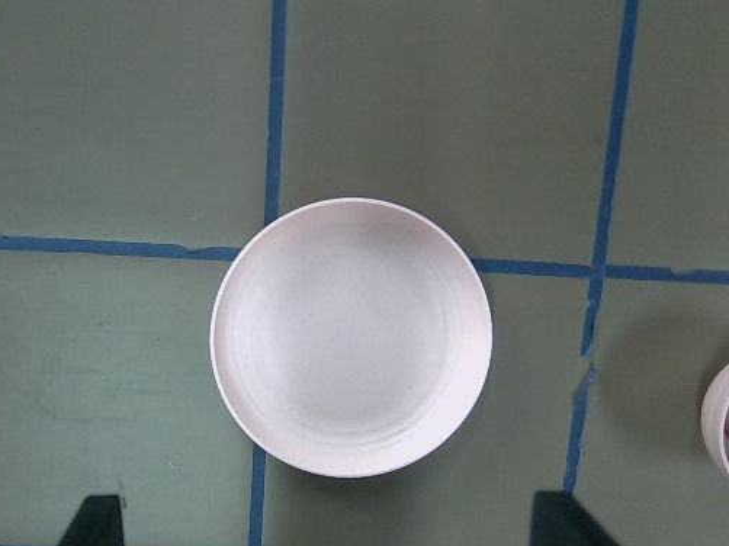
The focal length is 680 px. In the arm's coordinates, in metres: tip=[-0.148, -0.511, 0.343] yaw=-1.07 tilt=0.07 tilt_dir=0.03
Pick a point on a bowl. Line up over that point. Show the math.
Bowl: pixel (353, 333)
Where the gripper would land: (287, 332)
Offset right in the picture ≈ 0.048 m
Offset up in the picture ≈ -0.001 m
Picture right, in the arm's axes = (cos(yaw), sin(yaw)) = (cos(-1.07), sin(-1.07)) = (0.480, -0.877)
Picture up, in the arm's axes = (-sin(yaw), cos(yaw)) = (0.877, 0.480)
Move = offset right × picture right + offset up × picture up = 0.048 × (0.480, -0.877) + (-0.001) × (0.877, 0.480) = (0.022, -0.043) m
Target = tip + move = (-0.148, -0.511) + (0.022, -0.043) = (-0.126, -0.554) m
Length of the move = √(0.022² + (-0.043)²) = 0.048 m
Lined up before the move (within 0.02 m)? 0.048 ≥ 0.02, so no
